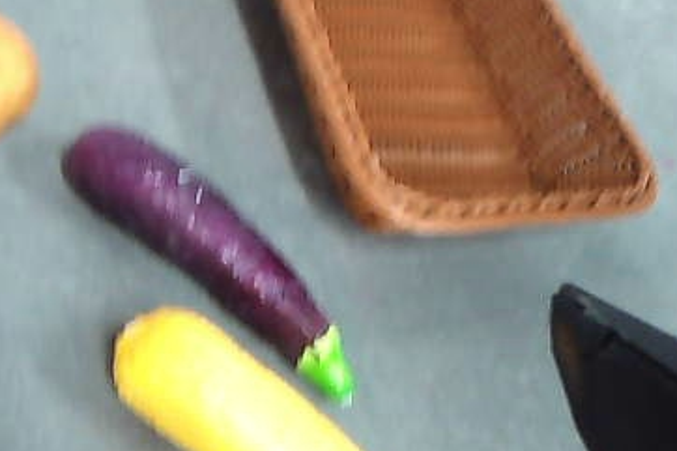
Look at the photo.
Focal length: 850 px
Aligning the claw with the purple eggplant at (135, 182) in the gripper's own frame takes 5.9 cm left and 7.6 cm down.
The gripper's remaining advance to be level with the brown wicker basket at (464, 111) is 39.7 cm.
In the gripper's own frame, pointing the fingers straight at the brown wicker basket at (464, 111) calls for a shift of 12.5 cm right and 9.6 cm down.
